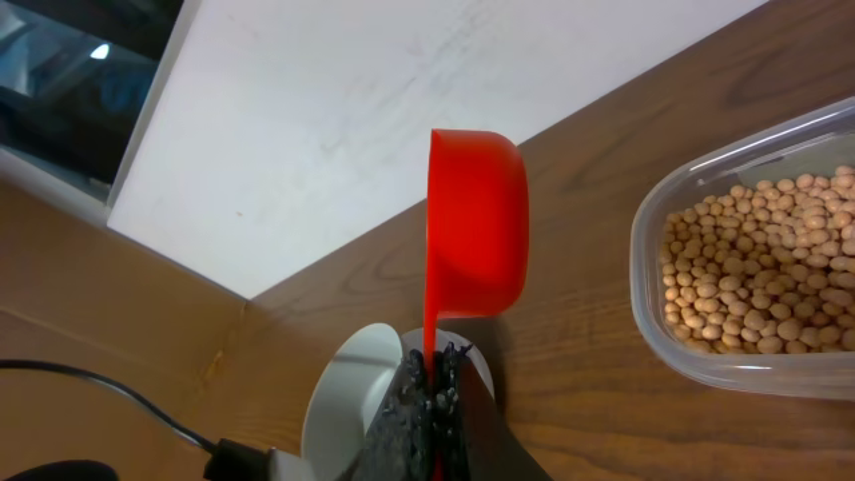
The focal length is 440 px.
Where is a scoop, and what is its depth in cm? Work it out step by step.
Location: (476, 175)
Edge pixels: (475, 316), (480, 131)
Size in the image = √((480 − 475)² + (316 − 131)²) = 185 px
Real size ≈ 4.4 cm
Distance = focal length × real size ÷ size in the image = 440 × 4.4 ÷ 185 = 10.5 cm
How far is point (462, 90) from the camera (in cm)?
46.8
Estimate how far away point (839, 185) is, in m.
0.188
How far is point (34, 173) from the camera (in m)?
0.880
